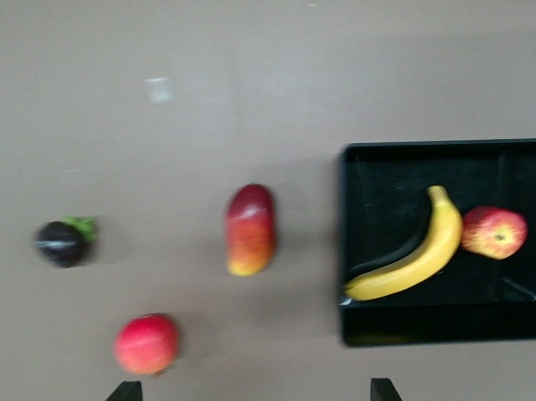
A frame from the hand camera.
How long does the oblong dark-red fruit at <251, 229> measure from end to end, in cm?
about 11.5 centimetres
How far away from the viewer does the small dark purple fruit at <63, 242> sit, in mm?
about 478 millimetres
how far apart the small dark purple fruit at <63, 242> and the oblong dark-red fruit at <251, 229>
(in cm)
about 23.6 centimetres
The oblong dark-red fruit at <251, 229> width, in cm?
about 6.3 centimetres
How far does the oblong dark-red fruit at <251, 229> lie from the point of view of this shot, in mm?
about 471 millimetres
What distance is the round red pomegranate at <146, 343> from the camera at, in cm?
about 50.2 centimetres
